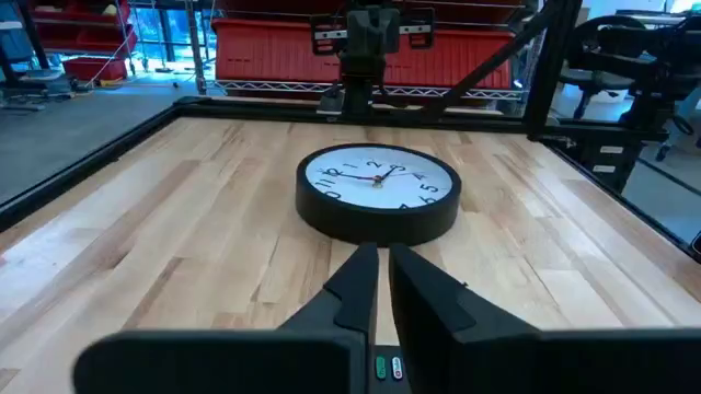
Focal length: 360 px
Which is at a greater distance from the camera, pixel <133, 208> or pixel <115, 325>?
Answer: Pixel <133, 208> lies farther out.
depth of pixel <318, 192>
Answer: Pixel <318, 192> sits about 0.421 m away.
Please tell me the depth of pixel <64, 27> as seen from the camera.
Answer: 3.876 m from the camera.
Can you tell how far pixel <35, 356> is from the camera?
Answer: Pixel <35, 356> sits about 0.271 m away.
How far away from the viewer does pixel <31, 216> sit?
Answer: That's 0.426 m.
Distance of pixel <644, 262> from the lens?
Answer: The camera is 0.396 m from pixel <644, 262>.
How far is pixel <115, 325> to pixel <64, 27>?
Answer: Close to 5.084 m.
